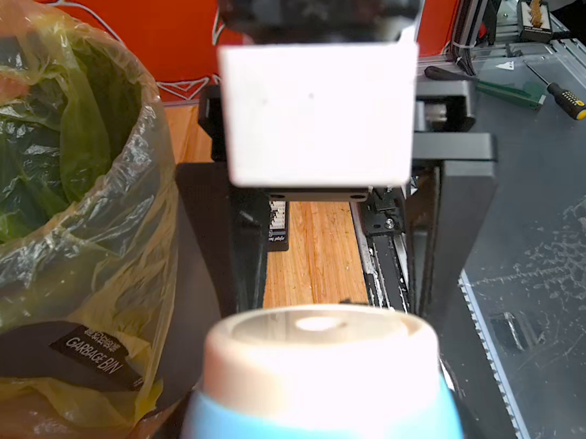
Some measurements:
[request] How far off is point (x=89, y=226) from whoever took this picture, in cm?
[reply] About 18.7 centimetres from the camera.
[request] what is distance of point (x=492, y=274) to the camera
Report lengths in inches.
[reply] 17.8 inches or so.
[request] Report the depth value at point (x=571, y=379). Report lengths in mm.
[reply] It's 375 millimetres away.
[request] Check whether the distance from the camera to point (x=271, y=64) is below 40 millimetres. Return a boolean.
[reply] False
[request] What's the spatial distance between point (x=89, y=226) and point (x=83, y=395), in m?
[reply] 0.144 metres or so.
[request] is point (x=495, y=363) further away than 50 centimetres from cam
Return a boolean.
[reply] False
